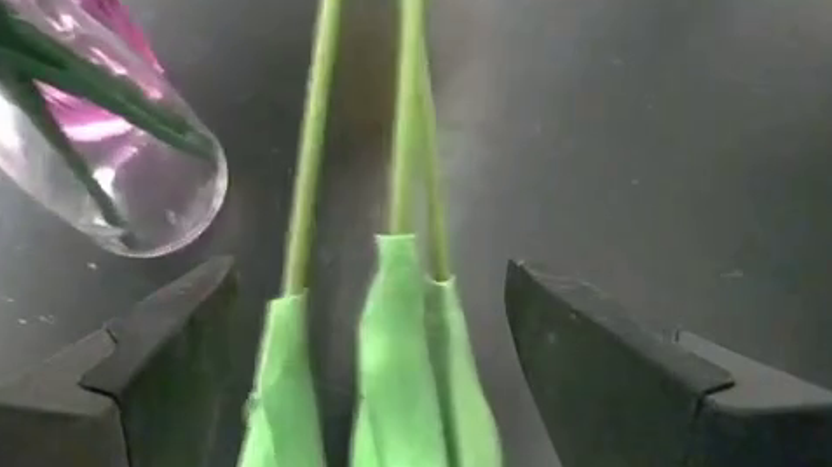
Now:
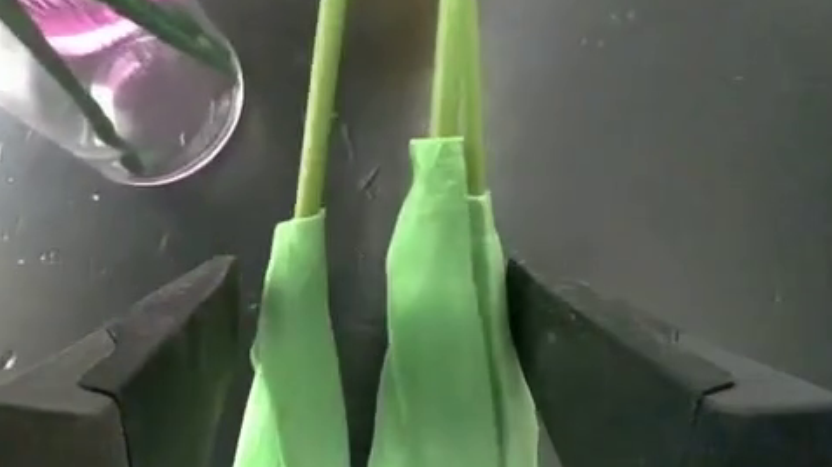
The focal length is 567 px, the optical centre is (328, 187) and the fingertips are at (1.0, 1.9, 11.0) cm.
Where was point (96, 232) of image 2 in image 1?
[94, 298]
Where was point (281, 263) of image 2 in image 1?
[272, 333]
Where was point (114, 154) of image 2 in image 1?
[113, 232]
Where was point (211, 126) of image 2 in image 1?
[198, 208]
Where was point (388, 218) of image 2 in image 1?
[354, 294]
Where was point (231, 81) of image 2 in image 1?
[214, 170]
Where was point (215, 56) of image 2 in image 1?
[202, 150]
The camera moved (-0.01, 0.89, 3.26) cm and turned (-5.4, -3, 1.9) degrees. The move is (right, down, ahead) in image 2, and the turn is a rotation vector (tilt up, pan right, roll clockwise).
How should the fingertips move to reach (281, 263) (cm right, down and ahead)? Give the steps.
In image 1: (272, 333)
Lens distortion: small, but the parallax is too slight for a reliable depth
Depth by eye ≈ 10.9 cm
Right of the camera = (x − centre x) × depth ÷ focal length = (281 − 328) × 10.9 ÷ 567 = -0.9 cm
Down from the camera = (y − centre y) × depth ÷ focal length = (263 − 187) × 10.9 ÷ 567 = 1.5 cm
From the fingertips = (right, down, depth) − fingertips = (-0.9, 1.5, 10.9) − (1.0, 1.9, 11.0) = (-1.9, -0.4, -0.1) cm
If I closed now, would that point be between the fingertips? yes
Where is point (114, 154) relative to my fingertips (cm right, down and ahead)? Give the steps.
In image 1: (113, 232)
Lens distortion: small
With the camera's turn undone = (113, 232) rotated by (5.4, 3, -1.9) degrees = (148, 185)
Parallax in x = 148 − 114 = 34 px
Pixels from centre = 148 − 328 = -180 px
Depth = (focal length × move right − pixels from centre × move ahead) ÷ parallax = (567 × (-0.01) − (-180) × 3.26) ÷ 34 = (-5.67 − (-586.8)) ÷ 34 = 581.13 ÷ 34 = 17.1 cm
Right of the camera = (x − centre x) × depth ÷ focal length = (114 − 328) × 17.1 ÷ 567 = -6.5 cm
Down from the camera = (y − centre y) × depth ÷ focal length = (154 − 187) × 17.1 ÷ 567 = -1.0 cm
From the fingertips = (right, down, depth) − fingertips = (-6.5, -1.0, 17.1) − (1.0, 1.9, 11.0) = (-7.5, -2.9, 6.1) cm
If I closed now, would that point be between the fingertips? no
